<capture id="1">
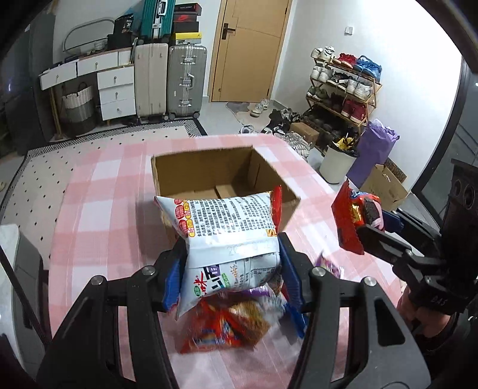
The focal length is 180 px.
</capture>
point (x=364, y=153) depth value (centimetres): 167
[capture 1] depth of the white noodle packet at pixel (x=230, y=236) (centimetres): 10
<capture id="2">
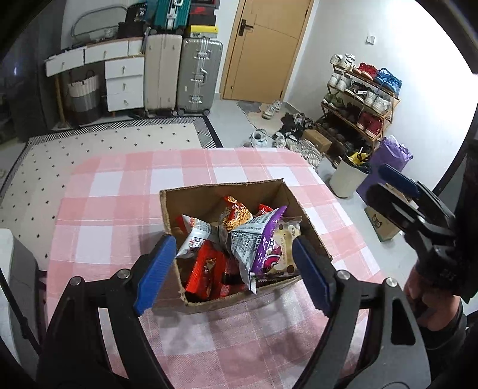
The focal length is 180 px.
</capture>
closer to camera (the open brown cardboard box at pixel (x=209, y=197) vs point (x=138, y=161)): open brown cardboard box at pixel (x=209, y=197)
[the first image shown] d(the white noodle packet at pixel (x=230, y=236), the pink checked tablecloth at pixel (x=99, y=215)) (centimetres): 40
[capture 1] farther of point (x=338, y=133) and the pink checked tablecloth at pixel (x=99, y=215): point (x=338, y=133)
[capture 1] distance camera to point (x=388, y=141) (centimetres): 143
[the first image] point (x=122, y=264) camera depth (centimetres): 28
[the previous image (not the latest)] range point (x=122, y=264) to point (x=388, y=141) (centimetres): 228
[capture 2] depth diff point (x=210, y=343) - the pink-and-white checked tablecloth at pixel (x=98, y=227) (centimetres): -11
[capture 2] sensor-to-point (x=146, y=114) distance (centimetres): 182
